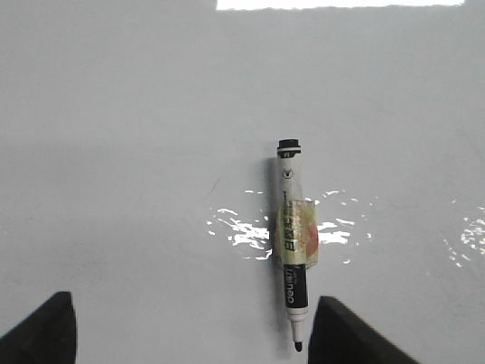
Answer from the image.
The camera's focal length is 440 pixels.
the marker depth along approach from fingertips:
15.9 cm
the marker L/R of the fingertips:
Right
